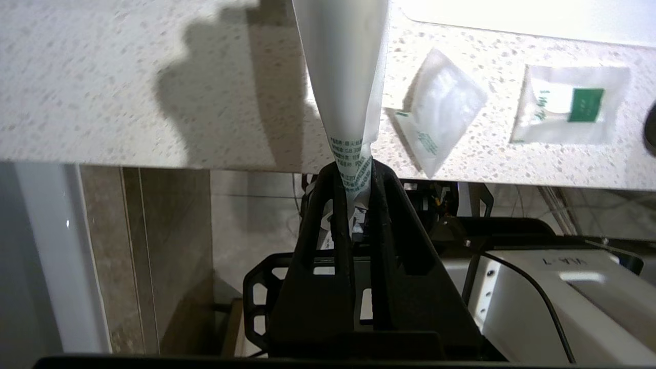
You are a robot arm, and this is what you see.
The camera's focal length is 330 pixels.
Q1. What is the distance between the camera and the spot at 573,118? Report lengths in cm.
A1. Around 29.0cm.

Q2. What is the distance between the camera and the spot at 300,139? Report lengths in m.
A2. It's roughly 0.277m from the lens.

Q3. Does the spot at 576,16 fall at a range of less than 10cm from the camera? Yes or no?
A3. No

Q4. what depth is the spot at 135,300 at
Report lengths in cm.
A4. Its depth is about 60.5cm.

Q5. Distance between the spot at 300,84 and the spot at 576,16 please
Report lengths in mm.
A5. Estimated: 228mm.

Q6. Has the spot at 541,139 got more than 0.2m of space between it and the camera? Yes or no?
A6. Yes

